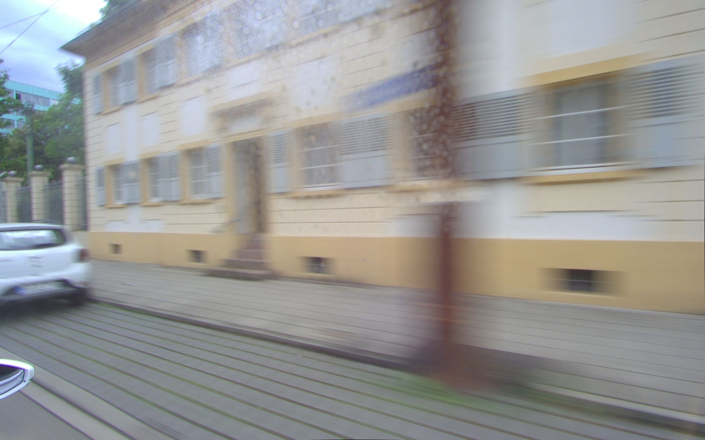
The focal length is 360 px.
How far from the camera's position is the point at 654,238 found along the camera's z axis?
487 cm

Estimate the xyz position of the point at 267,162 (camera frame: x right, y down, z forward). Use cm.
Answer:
(-197, -143, 833)

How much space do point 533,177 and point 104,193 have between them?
13805mm

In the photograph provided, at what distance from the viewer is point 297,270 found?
8001mm

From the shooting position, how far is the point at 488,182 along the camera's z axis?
6.00 metres

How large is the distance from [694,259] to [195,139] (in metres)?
10.4

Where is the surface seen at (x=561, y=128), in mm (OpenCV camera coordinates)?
(3520, -1599, 6074)

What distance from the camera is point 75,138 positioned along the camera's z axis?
31.6 metres

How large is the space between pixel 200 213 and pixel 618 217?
9202 millimetres

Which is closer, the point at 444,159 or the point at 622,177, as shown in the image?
the point at 444,159

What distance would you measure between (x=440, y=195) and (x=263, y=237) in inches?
283

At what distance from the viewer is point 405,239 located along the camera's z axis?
6.77 m

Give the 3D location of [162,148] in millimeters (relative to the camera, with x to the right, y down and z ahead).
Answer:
(-5750, -2280, 10872)

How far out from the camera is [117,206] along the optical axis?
12.5 m

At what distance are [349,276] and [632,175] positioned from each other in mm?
4820

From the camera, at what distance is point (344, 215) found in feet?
24.1

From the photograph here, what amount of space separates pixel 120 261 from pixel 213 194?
5.15 m

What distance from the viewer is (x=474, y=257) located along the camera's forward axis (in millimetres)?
2971

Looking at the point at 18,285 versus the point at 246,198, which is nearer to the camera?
the point at 18,285

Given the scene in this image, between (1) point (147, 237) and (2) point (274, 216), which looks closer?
(2) point (274, 216)

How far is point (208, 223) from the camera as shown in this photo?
964cm

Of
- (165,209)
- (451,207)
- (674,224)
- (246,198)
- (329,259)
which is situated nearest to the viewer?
(451,207)

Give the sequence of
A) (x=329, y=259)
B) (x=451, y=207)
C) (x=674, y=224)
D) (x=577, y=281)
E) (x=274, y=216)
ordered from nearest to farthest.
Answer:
(x=451, y=207) < (x=674, y=224) < (x=577, y=281) < (x=329, y=259) < (x=274, y=216)
